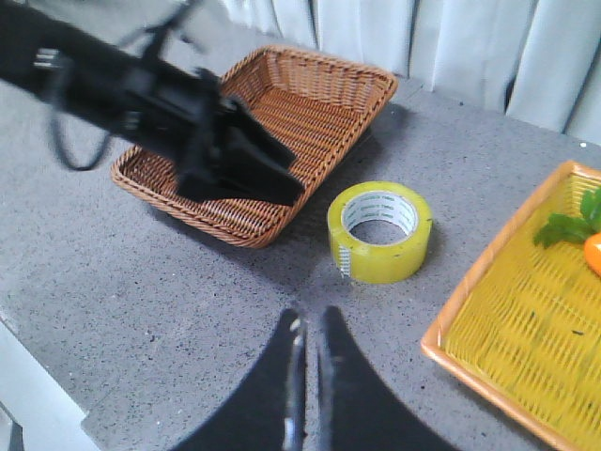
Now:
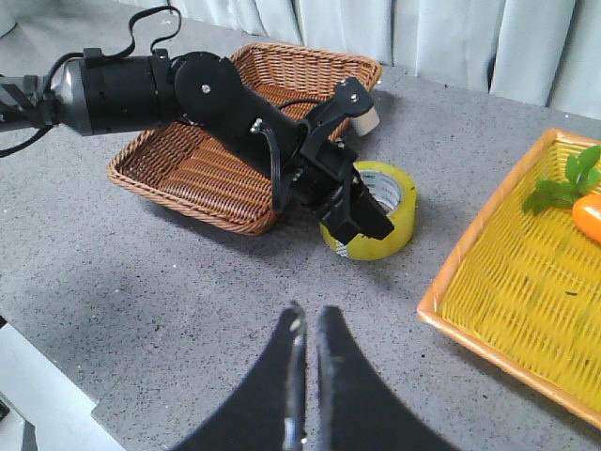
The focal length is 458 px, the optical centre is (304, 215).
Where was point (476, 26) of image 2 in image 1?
[497, 46]
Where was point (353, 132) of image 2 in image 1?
[363, 146]
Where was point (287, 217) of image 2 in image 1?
[292, 231]
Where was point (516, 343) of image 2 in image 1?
[519, 381]
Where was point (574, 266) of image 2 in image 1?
[582, 304]
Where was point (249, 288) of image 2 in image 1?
[248, 303]
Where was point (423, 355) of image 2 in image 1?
[422, 387]
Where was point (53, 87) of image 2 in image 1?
moved
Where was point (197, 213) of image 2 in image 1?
[200, 224]
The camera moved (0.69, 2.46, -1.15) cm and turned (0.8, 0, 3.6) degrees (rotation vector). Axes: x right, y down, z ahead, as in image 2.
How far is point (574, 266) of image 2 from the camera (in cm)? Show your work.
In image 1: (582, 304)
Lens distortion: small
With the camera's turn undone = (582, 304) rotated by (-0.8, 0, -3.6) degrees = (588, 293)
Parallax in y = 293 - 266 = 27 px
Pixels from centre = 293 - 215 = 78 px
Depth = (focal length · move down - pixels from centre · move ahead) / parallax = (458 · 2.46 - 78 · (-1.15)) / 27 = (1126.68 - (-89.7)) / 27 = 1216.38 / 27 = 45.1 cm
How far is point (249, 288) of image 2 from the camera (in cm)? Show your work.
In image 1: (248, 303)
Lens distortion: small
With the camera's turn undone = (248, 303) rotated by (-0.8, 0, -3.6) degrees = (254, 313)
Parallax in y = 313 - 288 = 25 px
Pixels from centre = 313 - 215 = 98 px
Depth = (focal length · move down - pixels from centre · move ahead) / parallax = (458 · 2.46 - 98 · (-1.15)) / 25 = (1126.68 - (-112.7)) / 25 = 1239.38 / 25 = 49.6 cm
